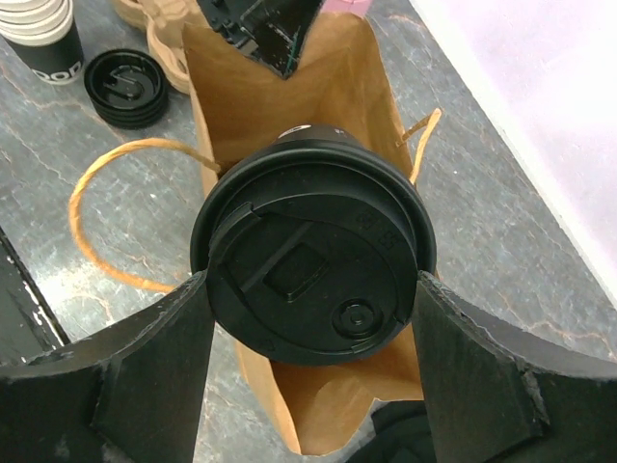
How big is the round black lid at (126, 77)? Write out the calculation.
Physical size ≈ 9.4 cm
Edges: (126, 49), (126, 127)
Apparent size = 127 - 49 = 78 px
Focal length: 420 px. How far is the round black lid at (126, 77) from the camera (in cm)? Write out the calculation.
Depth = focal length · physical size / apparent size = 420 · 9.4 / 78 = 50.6 cm
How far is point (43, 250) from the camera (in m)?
0.477
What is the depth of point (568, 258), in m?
0.697
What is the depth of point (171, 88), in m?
0.564
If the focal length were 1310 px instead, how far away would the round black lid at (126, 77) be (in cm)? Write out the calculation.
Depth = focal length · physical size / apparent size = 1310 · 9.4 / 78 = 157.9 cm
